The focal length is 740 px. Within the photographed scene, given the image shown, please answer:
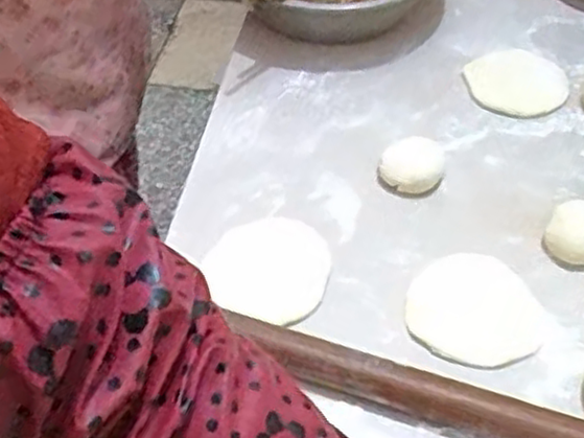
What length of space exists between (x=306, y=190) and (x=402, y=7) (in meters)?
0.304

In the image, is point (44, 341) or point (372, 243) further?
point (372, 243)

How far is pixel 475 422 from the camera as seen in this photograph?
50.3 centimetres

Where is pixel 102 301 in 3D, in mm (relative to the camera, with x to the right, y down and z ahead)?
(-61, 26, 240)

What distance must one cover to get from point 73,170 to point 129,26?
24.79 inches

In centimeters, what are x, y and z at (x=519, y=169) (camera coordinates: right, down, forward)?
(20.9, -4.5, 67.2)

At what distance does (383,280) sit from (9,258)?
15.69 inches

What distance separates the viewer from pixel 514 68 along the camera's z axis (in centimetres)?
76.6

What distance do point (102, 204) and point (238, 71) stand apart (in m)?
0.548

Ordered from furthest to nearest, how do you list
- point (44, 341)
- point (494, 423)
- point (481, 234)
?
point (481, 234), point (494, 423), point (44, 341)

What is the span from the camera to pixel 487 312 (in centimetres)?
57.2

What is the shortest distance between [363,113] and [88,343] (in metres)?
0.516

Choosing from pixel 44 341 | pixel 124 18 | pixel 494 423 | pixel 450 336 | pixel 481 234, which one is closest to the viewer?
pixel 44 341

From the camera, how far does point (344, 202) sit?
2.108 feet

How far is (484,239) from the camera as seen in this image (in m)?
0.618

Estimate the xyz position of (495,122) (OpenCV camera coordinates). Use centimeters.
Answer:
(19.9, -9.4, 71.2)

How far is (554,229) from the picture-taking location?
61.8 centimetres

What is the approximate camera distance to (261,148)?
69.2 cm

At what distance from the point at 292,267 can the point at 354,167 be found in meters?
0.128

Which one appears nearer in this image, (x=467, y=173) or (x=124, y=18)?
(x=467, y=173)

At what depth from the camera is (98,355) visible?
0.241 m

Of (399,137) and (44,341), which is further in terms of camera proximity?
(399,137)

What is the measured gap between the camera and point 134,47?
0.850 meters
